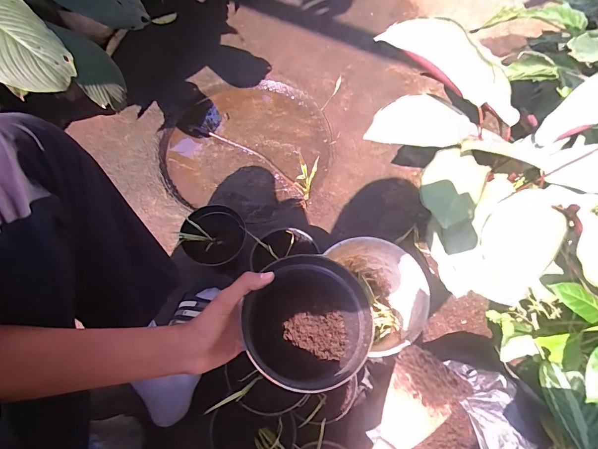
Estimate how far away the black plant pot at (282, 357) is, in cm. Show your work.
Opposite edges: (306, 254), (306, 393)
Physical span ~ 17.0 cm
Span in pixels = 393 - 254 = 139 px
Focal length ~ 360 px
Distance from the camera = focal length * physical span / span in pixels = 360 * 17.0 / 139 = 44.0 cm
